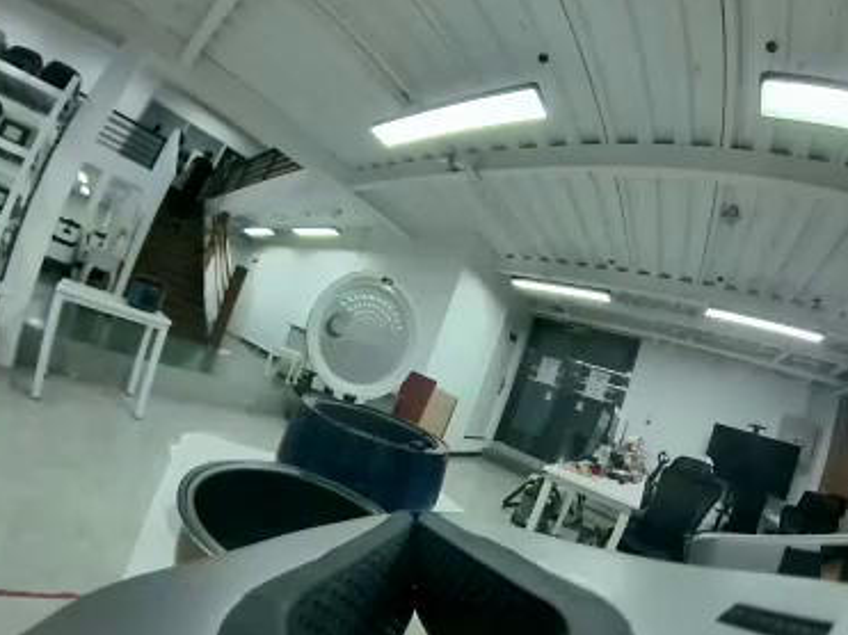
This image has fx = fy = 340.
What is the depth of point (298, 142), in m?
3.084
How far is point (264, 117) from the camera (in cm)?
275.5
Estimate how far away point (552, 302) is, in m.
5.059
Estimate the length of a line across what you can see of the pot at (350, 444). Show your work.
Physical span: about 25.3 cm
Opposite edges: (293, 419), (441, 486)
Span in pixels = sqrt((441 - 293)^2 + (486 - 419)^2) = 162 px
